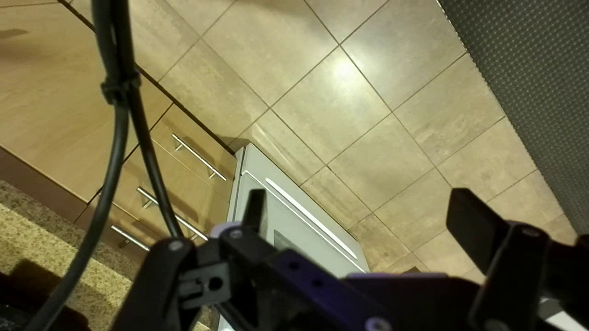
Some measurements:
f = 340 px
What is the depth separation between the surface at (2, 231) and the surface at (2, 19), the farther of the two?
A) 17.3 cm B) 135.9 cm C) 34.4 cm D) 68.3 cm

C

At what distance from the camera does the surface at (294, 228) appear?
A) 383.6 cm B) 62.2 cm C) 114.1 cm D) 209.2 cm

C

I want to know how far the surface at (231, 113) is from the camera.
A) 139.0 cm B) 237.1 cm C) 81.5 cm

A

